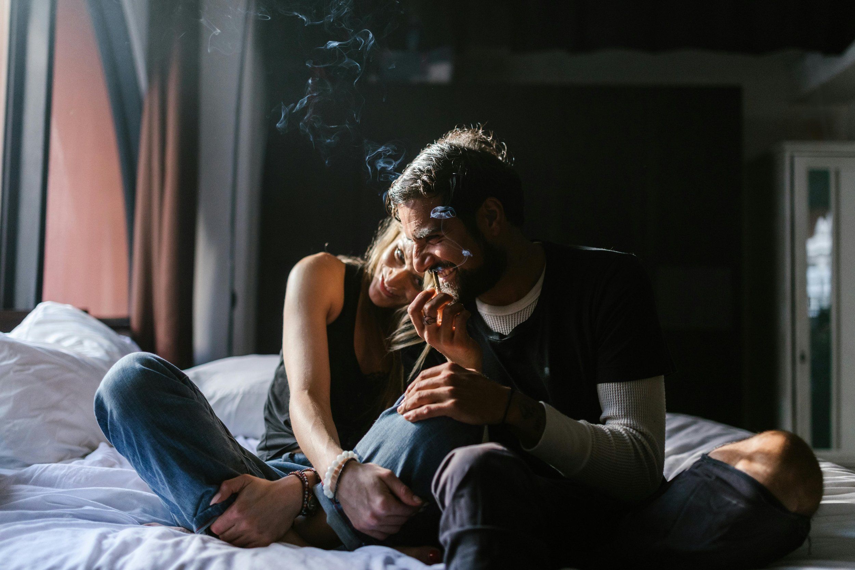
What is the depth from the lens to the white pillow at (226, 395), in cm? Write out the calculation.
Opposite edges: (183, 370), (275, 370)
Actual size across the view ≈ 29.3 cm
Size in pixels = 275 - 183 = 92 px
Focal length ≈ 620 px
Depth = focal length * actual size / size in pixels = 620 * 29.3 / 92 = 197.5 cm
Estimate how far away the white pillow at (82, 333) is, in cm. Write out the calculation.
Opposite edges: (25, 317), (139, 349)
Actual size across the view ≈ 35.9 cm
Size in pixels = sqrt((139 - 25)^2 + (349 - 317)^2) = 118 px
Depth = focal length * actual size / size in pixels = 620 * 35.9 / 118 = 188.6 cm
